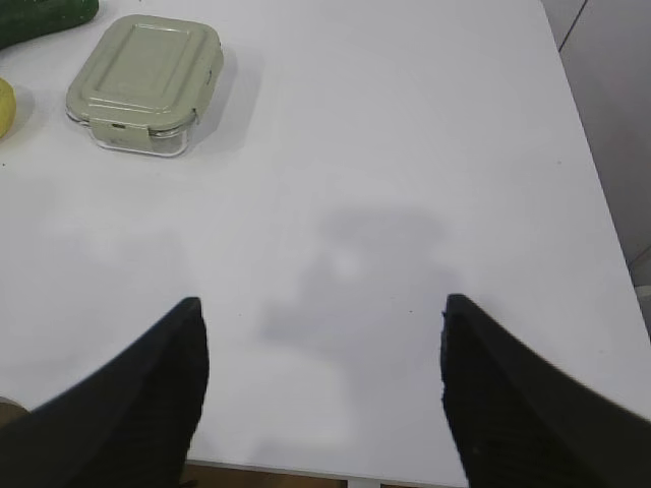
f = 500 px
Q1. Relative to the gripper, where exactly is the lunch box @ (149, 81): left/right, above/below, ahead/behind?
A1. 14 centimetres to the left / 1 centimetre up / 33 centimetres forward

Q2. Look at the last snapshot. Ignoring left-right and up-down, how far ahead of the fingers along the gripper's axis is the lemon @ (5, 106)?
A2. 33 centimetres

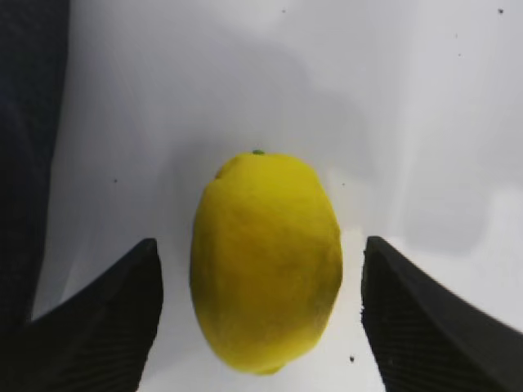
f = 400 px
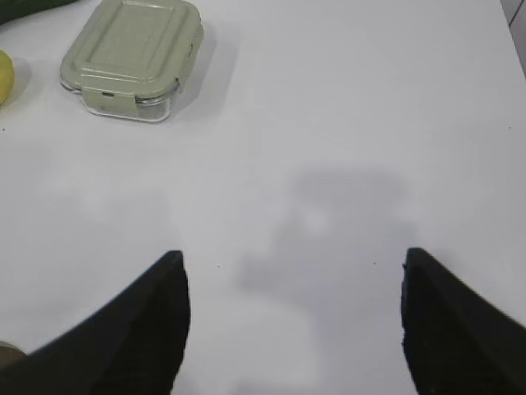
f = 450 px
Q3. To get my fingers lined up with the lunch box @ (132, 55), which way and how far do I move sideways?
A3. 14 centimetres to the left

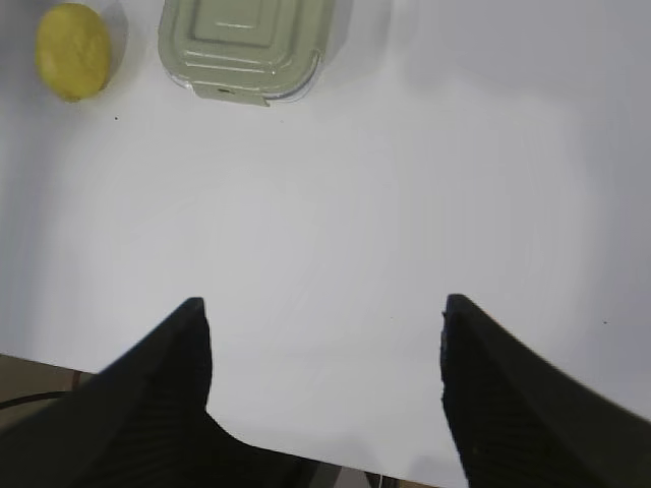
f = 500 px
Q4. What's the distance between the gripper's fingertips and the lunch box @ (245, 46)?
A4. 22 centimetres

